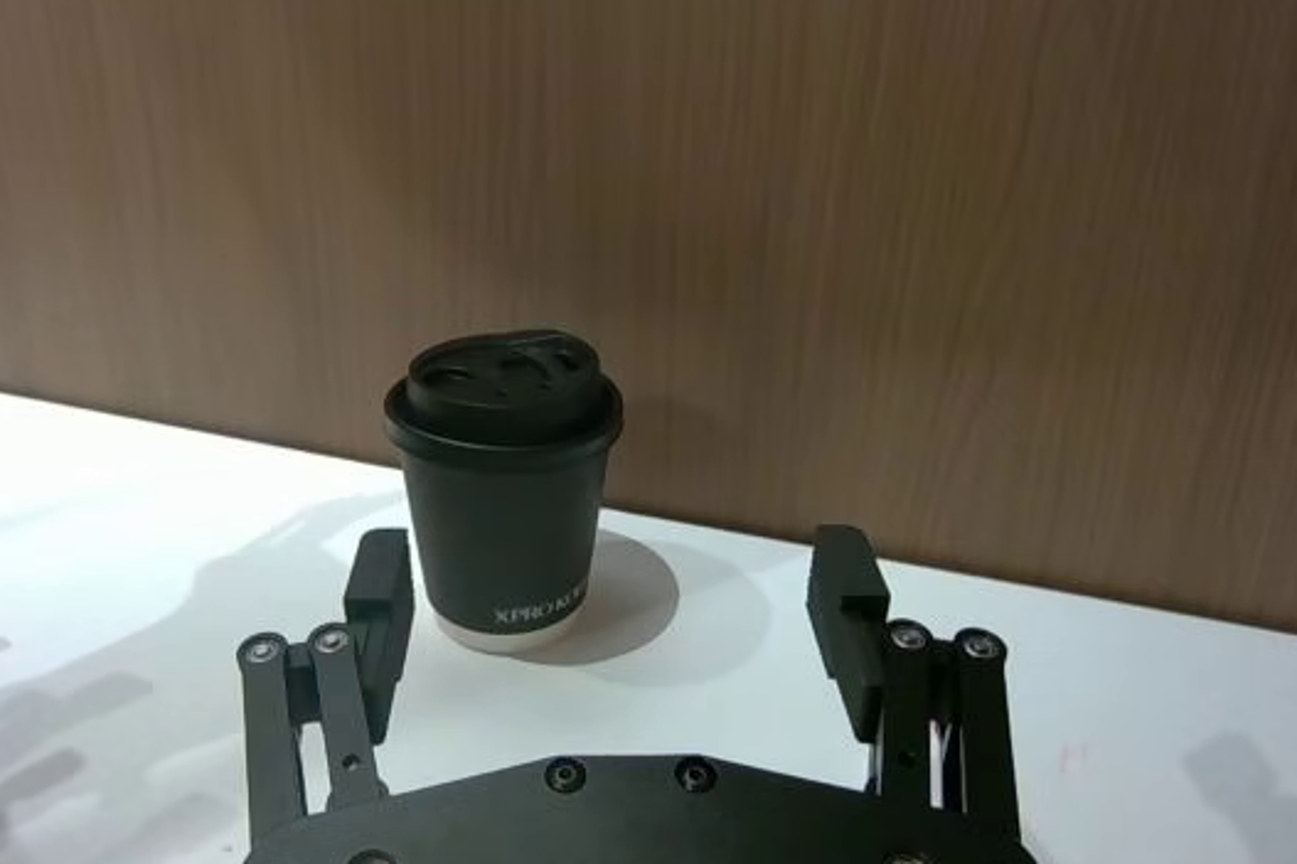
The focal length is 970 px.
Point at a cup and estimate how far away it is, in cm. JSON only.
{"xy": [505, 424], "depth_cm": 33.2}
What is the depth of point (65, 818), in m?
0.303
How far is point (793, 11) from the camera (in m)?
0.370
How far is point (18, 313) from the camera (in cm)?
56.8
